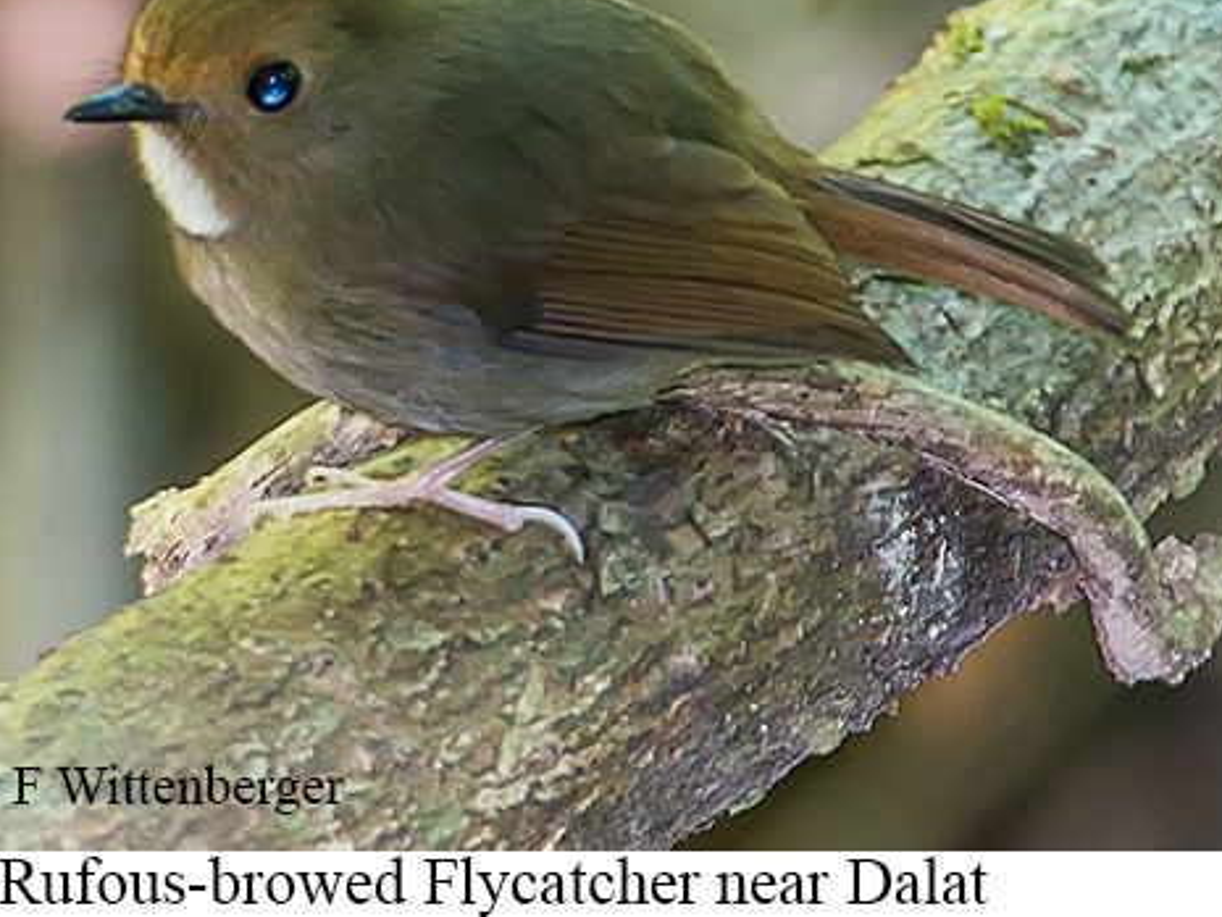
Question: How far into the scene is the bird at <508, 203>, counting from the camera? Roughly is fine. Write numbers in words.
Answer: twenty-seven centimetres

